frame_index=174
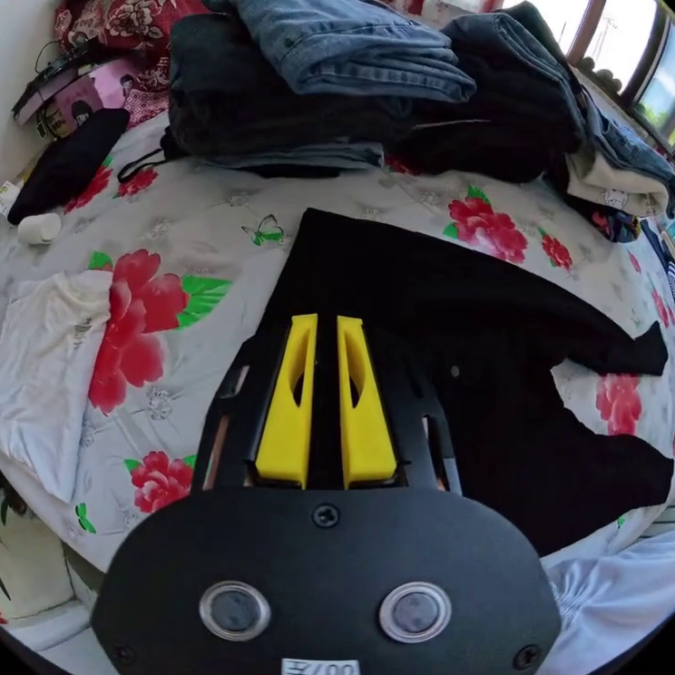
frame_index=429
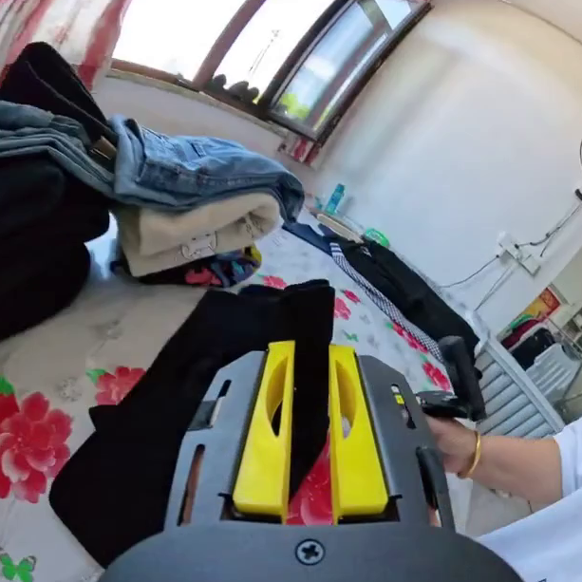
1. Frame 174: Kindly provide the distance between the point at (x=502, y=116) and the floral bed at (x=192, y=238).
It's about 609 mm.
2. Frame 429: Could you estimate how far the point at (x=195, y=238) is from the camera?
Roughly 519 mm from the viewpoint.
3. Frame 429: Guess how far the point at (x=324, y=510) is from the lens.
309 mm from the camera.
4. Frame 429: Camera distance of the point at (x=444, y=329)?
1080 mm or so.
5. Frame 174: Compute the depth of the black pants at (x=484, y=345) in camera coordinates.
Around 298 mm.
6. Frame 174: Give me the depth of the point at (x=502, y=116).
Approximately 317 mm.
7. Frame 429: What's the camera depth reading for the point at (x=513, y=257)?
I'd estimate 1587 mm.
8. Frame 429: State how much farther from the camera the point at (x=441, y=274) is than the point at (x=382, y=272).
711 mm.
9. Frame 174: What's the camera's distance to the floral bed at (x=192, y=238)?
321 mm or so.
